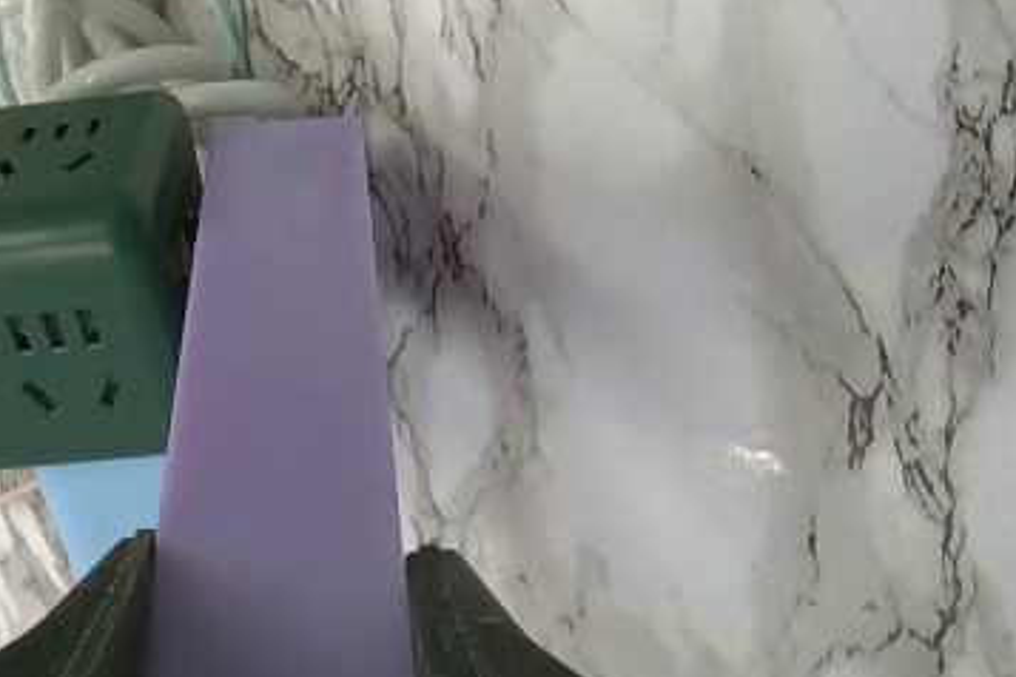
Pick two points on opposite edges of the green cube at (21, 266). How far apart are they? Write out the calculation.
Physical span ≈ 7.0 cm
Endpoints: (6, 108), (40, 465)
Span in pixels = √((40 − 6)² + (465 − 108)²) = 359 px
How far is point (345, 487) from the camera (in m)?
0.144
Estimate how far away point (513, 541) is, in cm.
26.3
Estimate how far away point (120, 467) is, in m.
0.226
